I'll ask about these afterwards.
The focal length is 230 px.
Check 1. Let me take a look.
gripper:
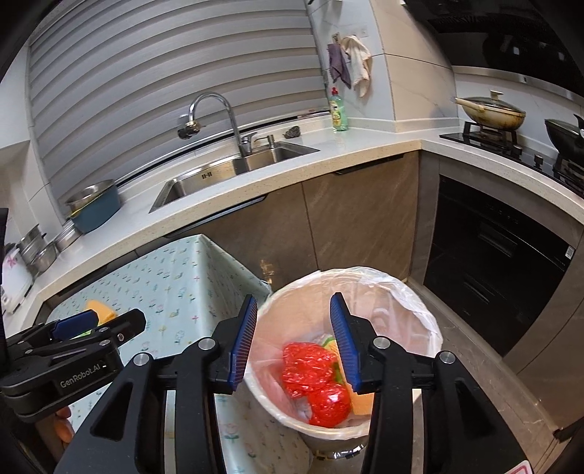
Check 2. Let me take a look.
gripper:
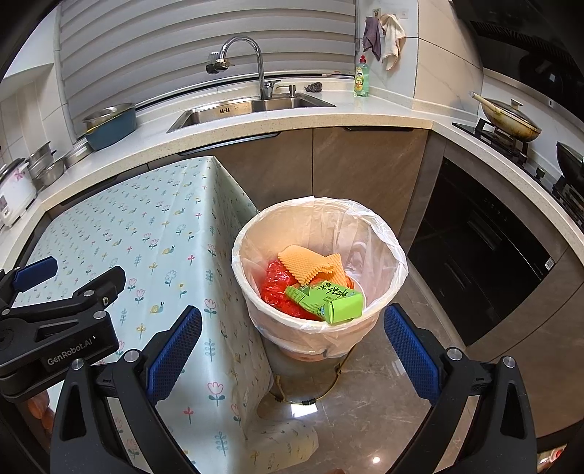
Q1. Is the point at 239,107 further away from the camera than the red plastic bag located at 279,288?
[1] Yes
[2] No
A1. [1] Yes

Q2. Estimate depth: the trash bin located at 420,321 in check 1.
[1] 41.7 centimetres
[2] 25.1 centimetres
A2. [2] 25.1 centimetres

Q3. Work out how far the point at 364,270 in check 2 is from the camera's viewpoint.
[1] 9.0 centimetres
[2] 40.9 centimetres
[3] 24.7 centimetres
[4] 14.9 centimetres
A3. [2] 40.9 centimetres

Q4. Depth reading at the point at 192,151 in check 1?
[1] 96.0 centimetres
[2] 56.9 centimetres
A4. [1] 96.0 centimetres

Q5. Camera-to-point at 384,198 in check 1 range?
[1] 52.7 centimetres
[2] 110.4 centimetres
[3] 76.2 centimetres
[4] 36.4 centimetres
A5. [3] 76.2 centimetres

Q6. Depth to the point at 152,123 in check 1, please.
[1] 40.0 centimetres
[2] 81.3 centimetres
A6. [2] 81.3 centimetres

